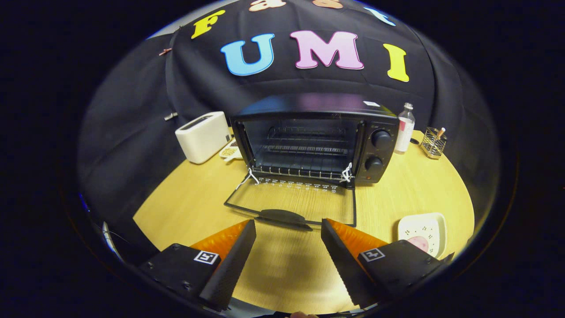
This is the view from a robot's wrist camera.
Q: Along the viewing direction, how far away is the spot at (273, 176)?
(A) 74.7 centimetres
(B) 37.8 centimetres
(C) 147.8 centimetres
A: B
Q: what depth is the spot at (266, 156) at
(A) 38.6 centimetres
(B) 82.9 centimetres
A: A
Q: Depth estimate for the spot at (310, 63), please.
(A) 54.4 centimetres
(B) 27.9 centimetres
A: A
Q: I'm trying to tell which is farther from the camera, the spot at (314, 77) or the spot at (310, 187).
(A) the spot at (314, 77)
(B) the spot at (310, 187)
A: A
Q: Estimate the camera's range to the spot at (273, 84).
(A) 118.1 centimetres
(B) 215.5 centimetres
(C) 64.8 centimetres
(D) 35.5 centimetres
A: C
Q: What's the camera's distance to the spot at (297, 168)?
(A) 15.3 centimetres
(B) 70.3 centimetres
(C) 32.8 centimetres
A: C
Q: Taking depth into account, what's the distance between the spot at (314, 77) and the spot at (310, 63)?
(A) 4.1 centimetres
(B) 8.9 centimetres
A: B
